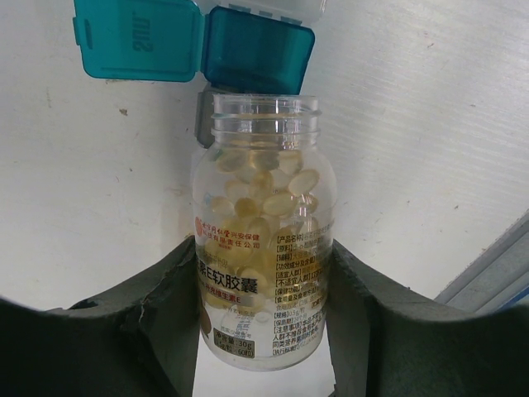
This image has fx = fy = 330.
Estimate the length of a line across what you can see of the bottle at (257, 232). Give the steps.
Real span ~ 4.5 cm
Opposite edges: (195, 232), (331, 232)
Apparent span = 331 - 195 = 136 px
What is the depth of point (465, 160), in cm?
16.7
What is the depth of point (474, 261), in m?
0.22
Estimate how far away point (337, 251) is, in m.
0.12
